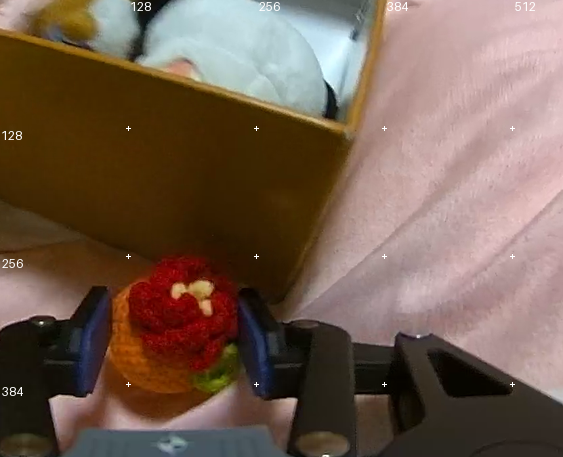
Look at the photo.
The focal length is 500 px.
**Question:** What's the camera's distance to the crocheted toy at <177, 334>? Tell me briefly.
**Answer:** Its depth is about 13.1cm.

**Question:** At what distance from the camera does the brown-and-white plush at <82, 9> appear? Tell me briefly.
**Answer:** 19.3cm.

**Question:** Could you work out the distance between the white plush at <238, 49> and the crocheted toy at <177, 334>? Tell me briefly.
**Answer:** Straight line: 11.2cm.

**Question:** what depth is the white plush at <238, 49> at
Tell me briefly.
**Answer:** It's about 18.7cm away.

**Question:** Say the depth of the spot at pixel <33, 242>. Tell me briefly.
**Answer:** About 20.9cm.

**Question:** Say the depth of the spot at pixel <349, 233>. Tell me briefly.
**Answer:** Close to 18.6cm.

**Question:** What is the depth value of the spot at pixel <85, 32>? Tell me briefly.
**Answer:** About 17.9cm from the camera.

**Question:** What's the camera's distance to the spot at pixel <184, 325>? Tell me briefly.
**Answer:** 13.3cm or so.

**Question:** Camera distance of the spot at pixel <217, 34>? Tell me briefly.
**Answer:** It's 18.8cm away.

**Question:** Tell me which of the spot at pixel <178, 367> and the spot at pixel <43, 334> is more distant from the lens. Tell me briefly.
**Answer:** The spot at pixel <178, 367>, it's more distant.

